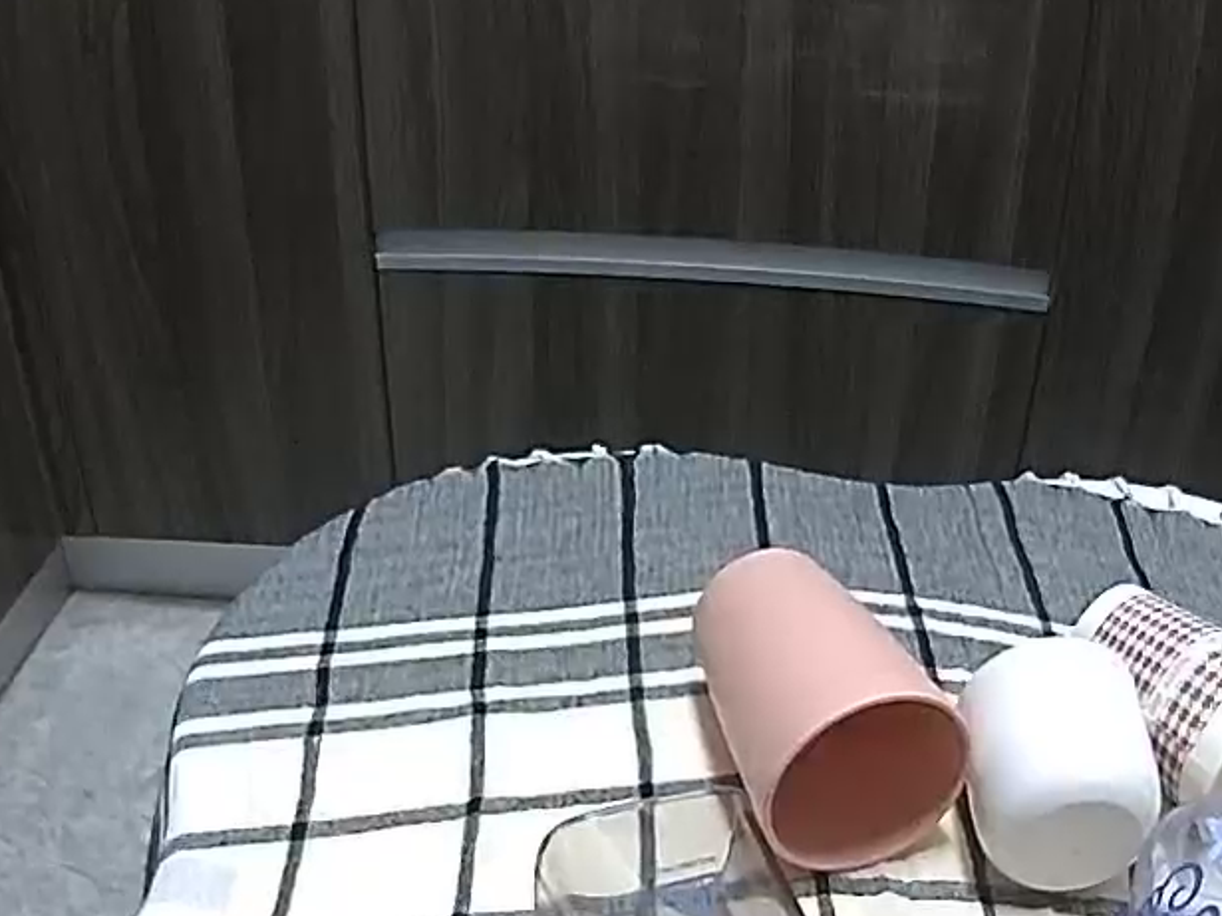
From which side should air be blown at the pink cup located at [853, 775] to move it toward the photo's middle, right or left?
right
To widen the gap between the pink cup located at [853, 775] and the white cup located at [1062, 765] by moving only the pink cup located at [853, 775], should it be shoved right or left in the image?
left
